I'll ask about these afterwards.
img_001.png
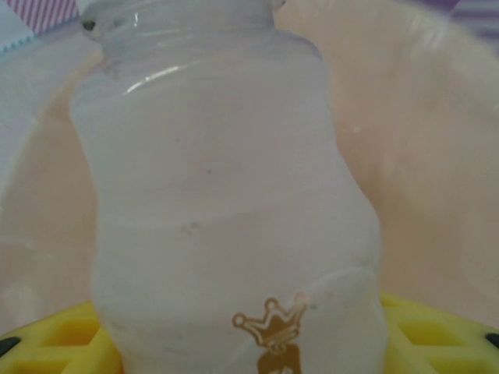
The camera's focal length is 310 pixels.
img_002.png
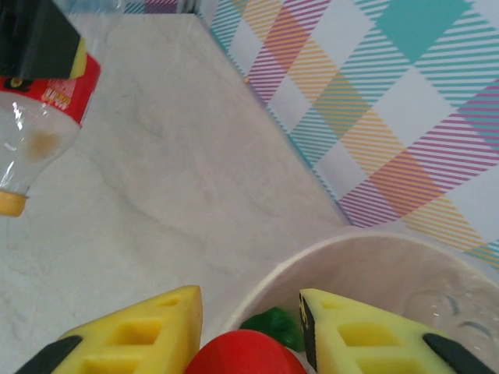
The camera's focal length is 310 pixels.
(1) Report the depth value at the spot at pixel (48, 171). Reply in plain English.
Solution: The scene depth at the spot at pixel (48, 171) is 423 mm.
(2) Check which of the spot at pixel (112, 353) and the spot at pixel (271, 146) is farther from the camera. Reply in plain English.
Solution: Between the spot at pixel (271, 146) and the spot at pixel (112, 353), the one that lies farther from the camera is the spot at pixel (271, 146).
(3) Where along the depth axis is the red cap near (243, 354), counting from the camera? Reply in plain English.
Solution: Along the camera's viewing axis, the red cap near (243, 354) is 73 mm out.
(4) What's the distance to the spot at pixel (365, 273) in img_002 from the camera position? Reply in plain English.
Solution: The camera is separated from the spot at pixel (365, 273) in img_002 by 206 mm.
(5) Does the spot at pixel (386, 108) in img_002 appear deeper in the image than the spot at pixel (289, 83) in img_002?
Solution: no
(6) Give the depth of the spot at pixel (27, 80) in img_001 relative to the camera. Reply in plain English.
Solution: The spot at pixel (27, 80) in img_001 has a depth from the camera of 450 mm.
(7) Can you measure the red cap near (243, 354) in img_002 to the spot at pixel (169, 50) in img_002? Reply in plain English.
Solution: The distance from the red cap near (243, 354) in img_002 to the spot at pixel (169, 50) in img_002 is 672 mm.
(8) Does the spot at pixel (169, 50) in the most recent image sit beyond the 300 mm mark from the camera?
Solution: yes
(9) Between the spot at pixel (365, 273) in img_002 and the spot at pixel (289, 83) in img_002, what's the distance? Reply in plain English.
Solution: A string stretched from the spot at pixel (365, 273) in img_002 to the spot at pixel (289, 83) in img_002 would measure 492 mm.
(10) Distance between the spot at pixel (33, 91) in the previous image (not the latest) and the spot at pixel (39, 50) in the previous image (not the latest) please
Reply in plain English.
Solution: Between the spot at pixel (33, 91) in the previous image (not the latest) and the spot at pixel (39, 50) in the previous image (not the latest), the distance is 67 mm.
